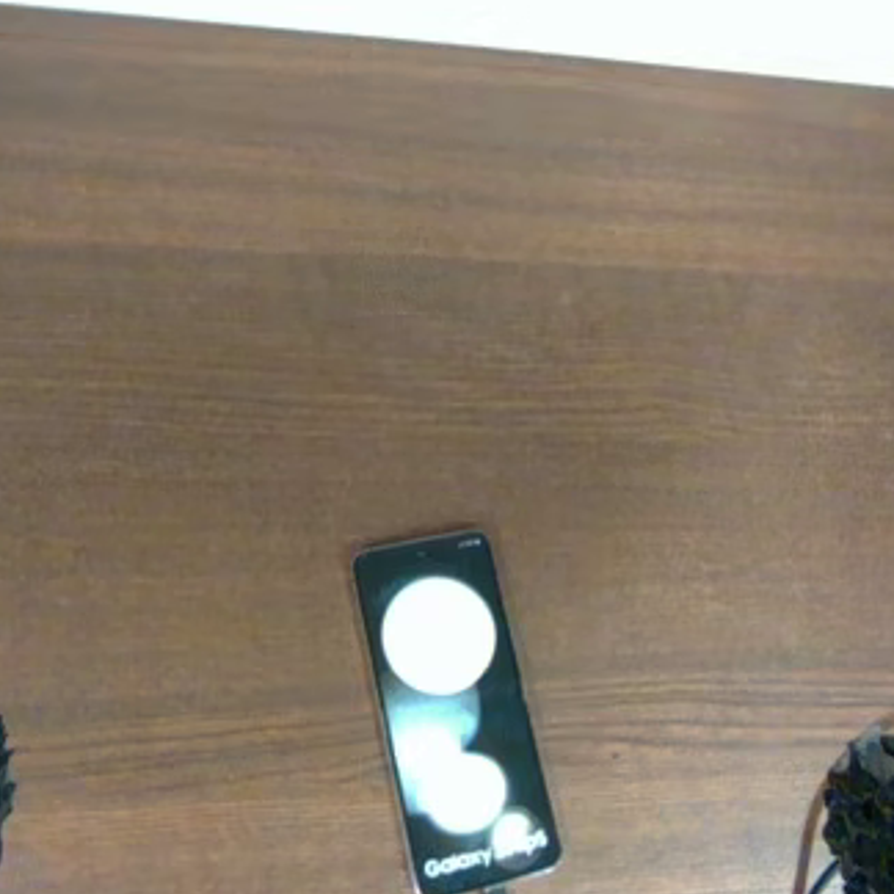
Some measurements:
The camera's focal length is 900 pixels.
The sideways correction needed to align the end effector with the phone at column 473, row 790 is 16 mm to the right.
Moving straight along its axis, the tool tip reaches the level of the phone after 242 mm.
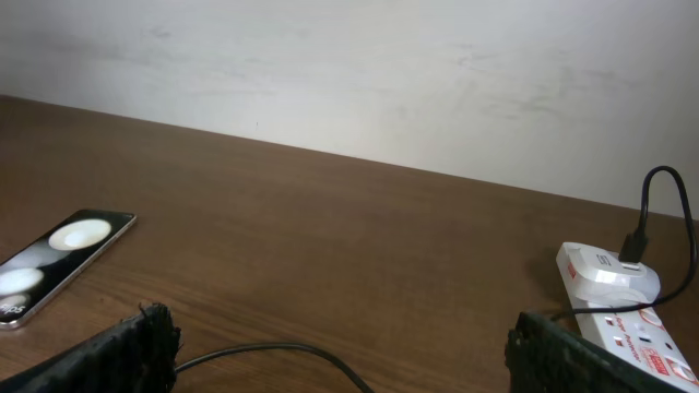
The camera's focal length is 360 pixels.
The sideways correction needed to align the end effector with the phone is 293 mm to the left.
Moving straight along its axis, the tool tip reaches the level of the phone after 203 mm.
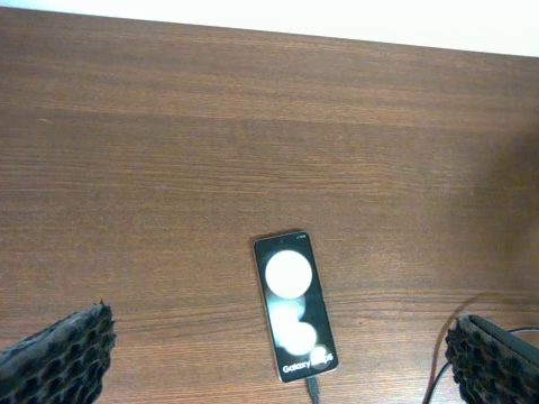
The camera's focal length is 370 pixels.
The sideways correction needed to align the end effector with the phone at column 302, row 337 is 16 mm to the right.
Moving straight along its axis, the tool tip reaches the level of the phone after 242 mm.
